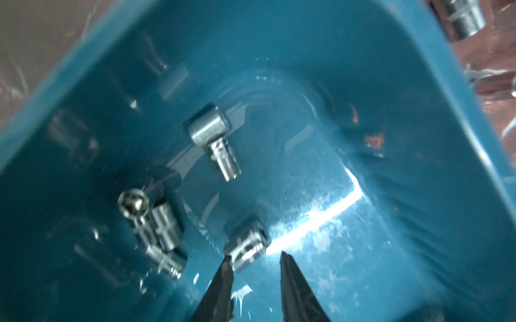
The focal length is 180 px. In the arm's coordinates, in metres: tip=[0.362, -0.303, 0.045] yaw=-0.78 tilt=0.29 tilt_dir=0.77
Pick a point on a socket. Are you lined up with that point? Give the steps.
Socket: at (247, 247)
Spot straight below the gripper: (257, 245)
Offset right in the image ≈ -0.006 m
Offset up in the image ≈ -0.002 m
Image right, in the arm's axes = (cos(yaw), sin(yaw)) = (cos(-0.78), sin(-0.78)) = (0.711, -0.703)
Image up, in the arm's axes = (-sin(yaw), cos(yaw)) = (0.703, 0.711)
Move = offset right * image right + offset up * image up = -0.006 * (0.711, -0.703) + (-0.002) * (0.703, 0.711) = (-0.006, 0.003) m
Goal = tip + move = (0.362, -0.303) + (-0.006, 0.003) = (0.356, -0.300) m
Length of the move = sqrt((-0.006)^2 + 0.003^2) = 0.007 m
Lined up (within 0.02 m)? 0.007 < 0.02, so yes
